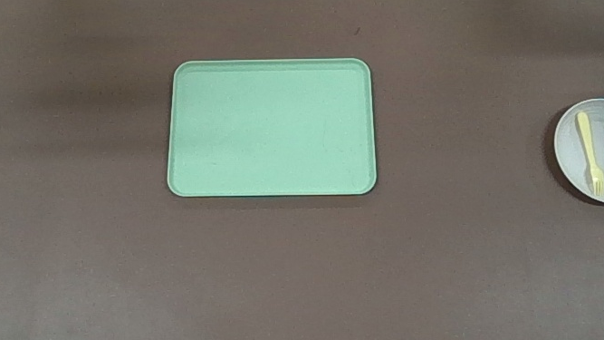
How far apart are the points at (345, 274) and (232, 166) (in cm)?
28.0
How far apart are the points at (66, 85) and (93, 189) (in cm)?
22.3
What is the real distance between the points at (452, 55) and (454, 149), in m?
0.195
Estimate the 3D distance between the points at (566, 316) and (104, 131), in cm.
88.4
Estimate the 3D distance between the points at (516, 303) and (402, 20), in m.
0.566
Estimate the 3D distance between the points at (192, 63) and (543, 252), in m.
0.734
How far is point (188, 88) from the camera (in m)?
1.166
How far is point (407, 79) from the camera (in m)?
1.161
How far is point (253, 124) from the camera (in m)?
1.135
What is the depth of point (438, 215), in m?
1.069
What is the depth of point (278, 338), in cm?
100.2
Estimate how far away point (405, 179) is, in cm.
109.6
